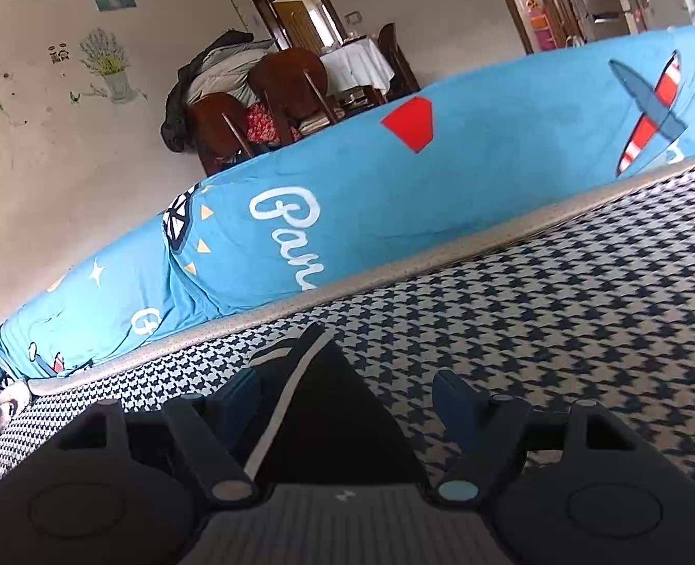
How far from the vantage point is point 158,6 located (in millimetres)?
1715

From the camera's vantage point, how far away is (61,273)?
3.806 feet

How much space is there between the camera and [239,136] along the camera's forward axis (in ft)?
5.643

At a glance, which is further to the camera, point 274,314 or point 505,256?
point 274,314

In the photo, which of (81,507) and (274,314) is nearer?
(81,507)

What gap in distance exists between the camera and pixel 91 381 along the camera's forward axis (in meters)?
0.570

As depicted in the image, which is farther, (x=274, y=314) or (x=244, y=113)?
(x=244, y=113)

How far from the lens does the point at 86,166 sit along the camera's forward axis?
51.49 inches

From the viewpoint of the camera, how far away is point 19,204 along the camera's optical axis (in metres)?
1.018

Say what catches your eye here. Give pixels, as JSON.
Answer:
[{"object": "black garment", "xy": [326, 414]}]

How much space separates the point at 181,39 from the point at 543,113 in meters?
2.387

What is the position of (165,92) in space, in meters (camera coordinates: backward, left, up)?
(-1.756, 0.996, 1.044)

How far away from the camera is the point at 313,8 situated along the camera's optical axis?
137.88 inches

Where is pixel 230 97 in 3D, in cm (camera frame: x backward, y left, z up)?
(-162.2, 55.2, 87.9)

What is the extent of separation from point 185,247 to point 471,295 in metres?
0.374

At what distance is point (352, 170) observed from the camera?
428 mm

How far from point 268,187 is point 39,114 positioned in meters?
1.458

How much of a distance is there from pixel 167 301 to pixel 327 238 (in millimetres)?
264
